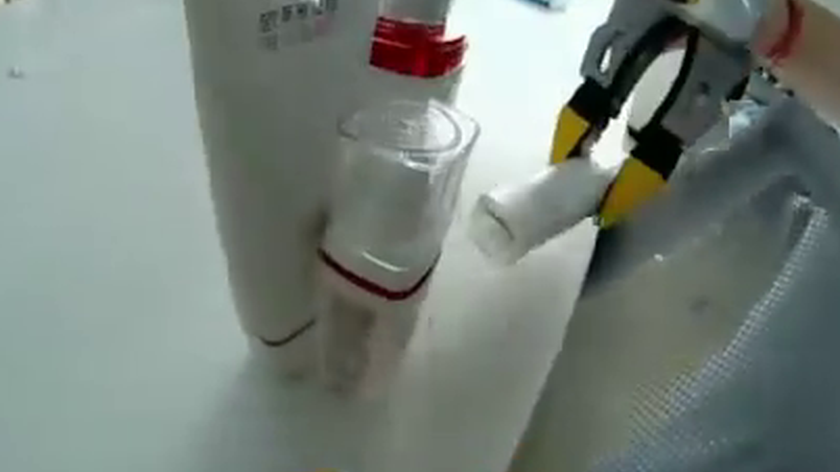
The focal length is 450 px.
What's the small white tube near x=517, y=216's width? Looks like 0.028 m.
